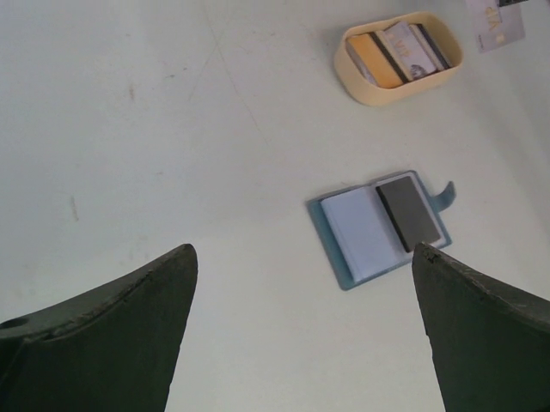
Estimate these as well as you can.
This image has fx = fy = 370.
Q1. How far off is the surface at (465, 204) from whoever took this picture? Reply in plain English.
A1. Maybe 46.2 centimetres.

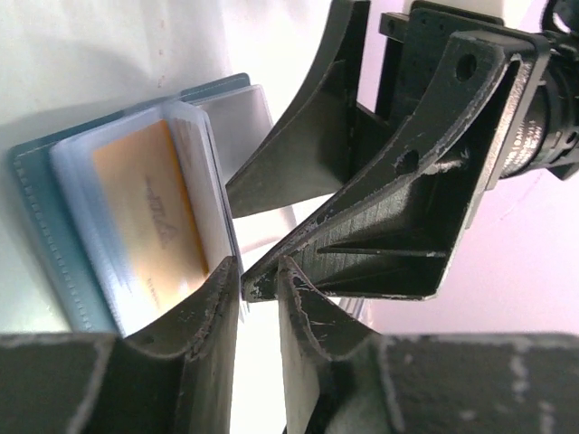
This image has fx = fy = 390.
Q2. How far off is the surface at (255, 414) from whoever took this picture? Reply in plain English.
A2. Maybe 27.9 centimetres.

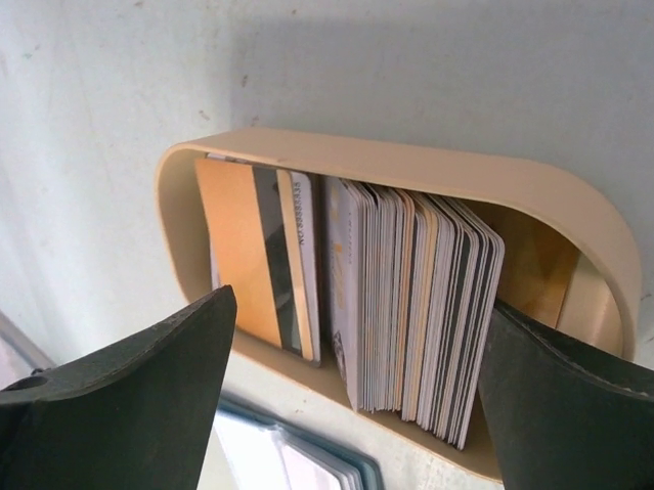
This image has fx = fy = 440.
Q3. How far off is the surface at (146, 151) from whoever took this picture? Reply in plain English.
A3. Maybe 27.2 centimetres.

